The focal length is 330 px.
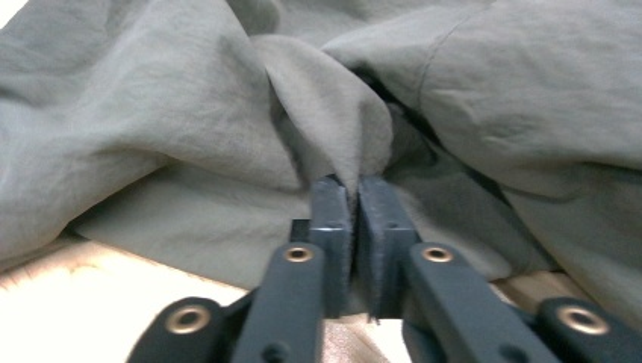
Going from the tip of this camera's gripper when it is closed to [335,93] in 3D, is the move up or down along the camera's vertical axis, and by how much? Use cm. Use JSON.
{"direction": "up", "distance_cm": 3.7}

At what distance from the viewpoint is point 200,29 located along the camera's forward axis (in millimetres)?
121

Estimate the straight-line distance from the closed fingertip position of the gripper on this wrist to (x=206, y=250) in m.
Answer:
0.055

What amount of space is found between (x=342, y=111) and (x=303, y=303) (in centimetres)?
7.1

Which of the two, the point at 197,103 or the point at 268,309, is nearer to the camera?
the point at 268,309

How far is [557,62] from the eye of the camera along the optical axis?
8.4cm

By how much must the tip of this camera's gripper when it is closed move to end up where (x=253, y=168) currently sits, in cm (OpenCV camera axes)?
(-3.4, -1.1, 1.0)

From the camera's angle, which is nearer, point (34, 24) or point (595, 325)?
point (595, 325)

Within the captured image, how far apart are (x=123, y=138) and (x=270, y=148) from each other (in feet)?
0.161

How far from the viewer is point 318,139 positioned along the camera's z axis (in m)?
0.109

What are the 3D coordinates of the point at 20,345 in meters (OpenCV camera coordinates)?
(-0.100, 0.055, 0.109)

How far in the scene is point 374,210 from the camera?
88mm

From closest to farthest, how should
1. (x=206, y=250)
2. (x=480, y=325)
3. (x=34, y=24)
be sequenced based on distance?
(x=480, y=325) < (x=206, y=250) < (x=34, y=24)

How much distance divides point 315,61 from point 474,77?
0.177 ft

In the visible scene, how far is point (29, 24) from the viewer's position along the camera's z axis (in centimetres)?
15.0

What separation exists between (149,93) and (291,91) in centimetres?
4.7

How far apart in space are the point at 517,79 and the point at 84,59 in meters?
0.189

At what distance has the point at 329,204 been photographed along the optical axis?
9.0 cm

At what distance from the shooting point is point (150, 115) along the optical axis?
0.324ft

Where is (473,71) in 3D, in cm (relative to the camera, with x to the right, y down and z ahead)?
(4.3, -3.1, 9.2)

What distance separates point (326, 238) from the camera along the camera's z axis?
7.8 centimetres

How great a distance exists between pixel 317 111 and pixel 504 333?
3.36 inches

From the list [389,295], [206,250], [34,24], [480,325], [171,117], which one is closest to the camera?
[480,325]

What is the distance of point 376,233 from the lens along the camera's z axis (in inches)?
3.14

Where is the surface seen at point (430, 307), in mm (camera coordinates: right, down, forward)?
(21, 24, 61)

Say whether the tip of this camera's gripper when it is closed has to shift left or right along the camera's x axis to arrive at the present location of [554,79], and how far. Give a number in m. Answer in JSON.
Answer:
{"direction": "right", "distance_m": 0.052}
